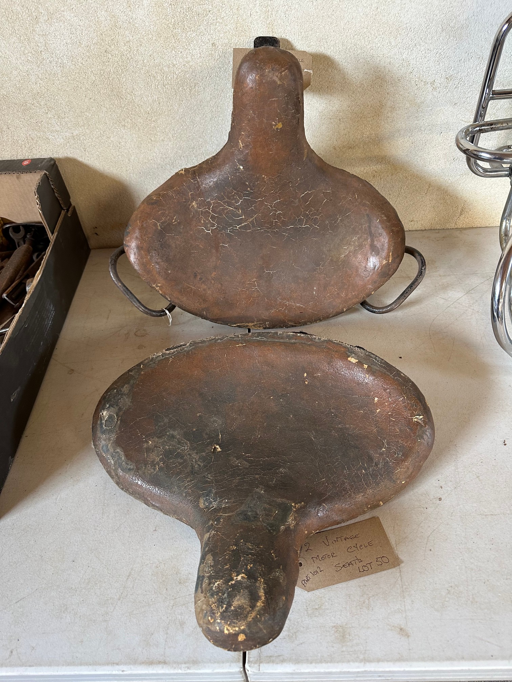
### the vintage leather motorcycle saddle located at (261, 457), width
Reply in plain English.
To fit around the vintage leather motorcycle saddle located at (261, 457), the fingers should spread 294 millimeters.

### For this image, determine the depth of the vintage leather motorcycle saddle located at (261, 457). Reply in plain English.
The picture puts the vintage leather motorcycle saddle located at (261, 457) at a depth of 747 millimeters.

### How far would I have to move to get from the vintage leather motorcycle saddle located at (261, 457) to the handwritten cardboard tag located at (345, 554) in a straight line? Reply in plain English.
The Euclidean distance from the vintage leather motorcycle saddle located at (261, 457) to the handwritten cardboard tag located at (345, 554) measures 128 millimeters.

### What distance separates the handwritten cardboard tag located at (345, 554) from the camera? Reply in plain English.
The z-distance from the camera to the handwritten cardboard tag located at (345, 554) is 707 millimeters.

